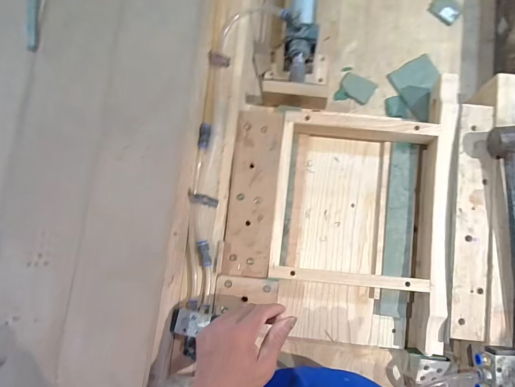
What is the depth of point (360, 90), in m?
0.626
